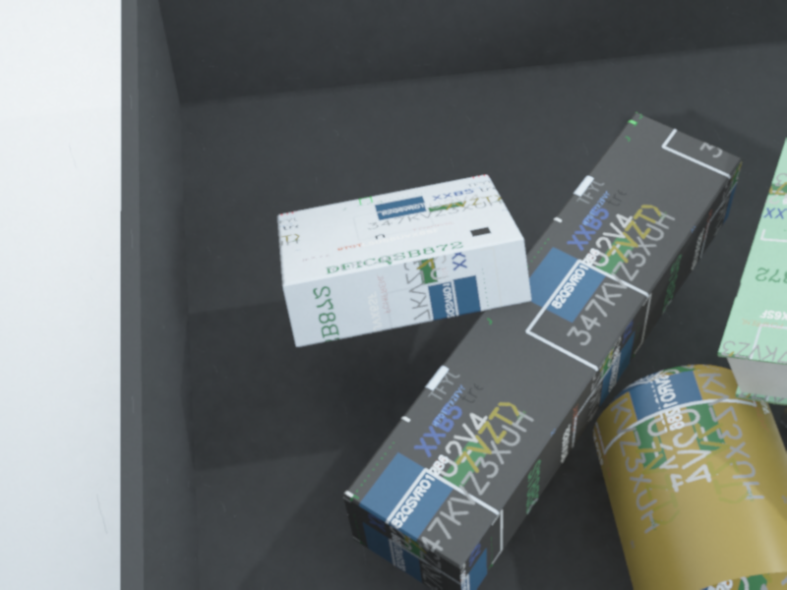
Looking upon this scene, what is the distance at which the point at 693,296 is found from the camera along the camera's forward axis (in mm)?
521

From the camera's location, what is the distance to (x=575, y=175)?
563 mm

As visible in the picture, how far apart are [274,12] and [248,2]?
13 mm

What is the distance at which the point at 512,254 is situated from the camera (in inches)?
16.94

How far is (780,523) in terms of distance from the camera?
392mm

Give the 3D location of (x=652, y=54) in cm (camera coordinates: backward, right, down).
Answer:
(-61.1, 12.8, -11.8)

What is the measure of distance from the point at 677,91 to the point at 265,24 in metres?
0.198

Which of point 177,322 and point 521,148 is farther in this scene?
point 521,148

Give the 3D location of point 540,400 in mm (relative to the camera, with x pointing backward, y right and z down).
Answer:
(-417, 49, 36)

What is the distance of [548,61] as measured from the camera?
606mm

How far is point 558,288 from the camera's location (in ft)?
1.449

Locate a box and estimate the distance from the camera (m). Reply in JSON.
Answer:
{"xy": [400, 260], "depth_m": 0.428}

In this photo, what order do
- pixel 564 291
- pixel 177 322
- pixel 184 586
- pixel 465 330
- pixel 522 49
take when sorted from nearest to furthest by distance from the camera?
pixel 184 586, pixel 564 291, pixel 177 322, pixel 465 330, pixel 522 49

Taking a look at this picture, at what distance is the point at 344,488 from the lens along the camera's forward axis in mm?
469

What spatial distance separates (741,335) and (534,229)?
158 mm

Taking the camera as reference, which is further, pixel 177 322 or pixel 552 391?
pixel 177 322

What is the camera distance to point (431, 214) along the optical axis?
0.460 m

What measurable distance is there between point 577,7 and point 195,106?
187 mm
